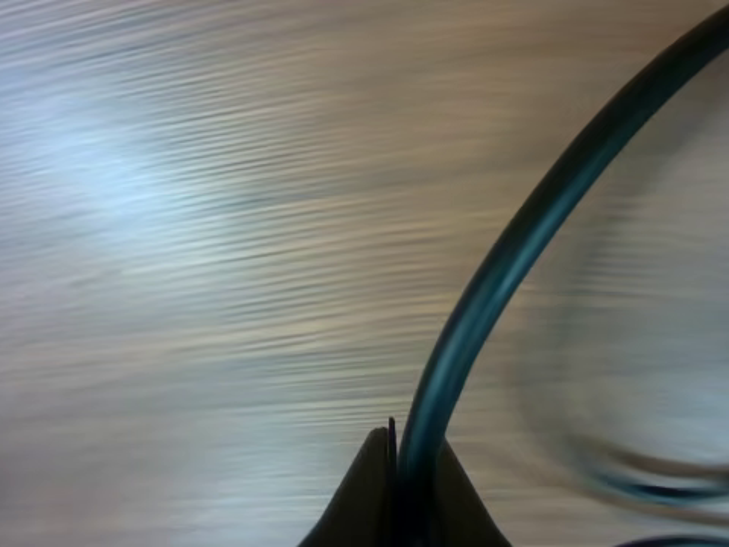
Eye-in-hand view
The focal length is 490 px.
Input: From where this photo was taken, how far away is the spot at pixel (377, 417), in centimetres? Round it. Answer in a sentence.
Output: The depth of the spot at pixel (377, 417) is 18 centimetres.
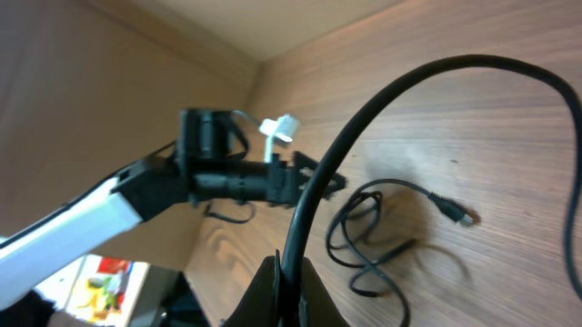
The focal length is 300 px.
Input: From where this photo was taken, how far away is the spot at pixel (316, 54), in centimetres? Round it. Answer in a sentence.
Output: The depth of the spot at pixel (316, 54) is 75 centimetres.
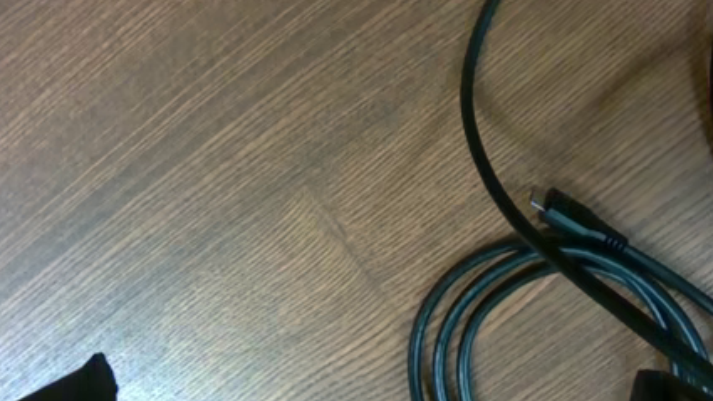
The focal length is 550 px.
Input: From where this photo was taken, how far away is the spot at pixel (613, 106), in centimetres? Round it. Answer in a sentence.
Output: The depth of the spot at pixel (613, 106) is 23 centimetres.
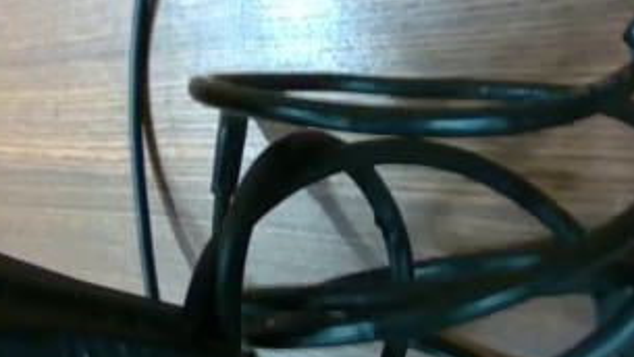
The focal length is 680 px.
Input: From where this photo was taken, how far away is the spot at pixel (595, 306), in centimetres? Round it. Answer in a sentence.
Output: The depth of the spot at pixel (595, 306) is 19 centimetres.
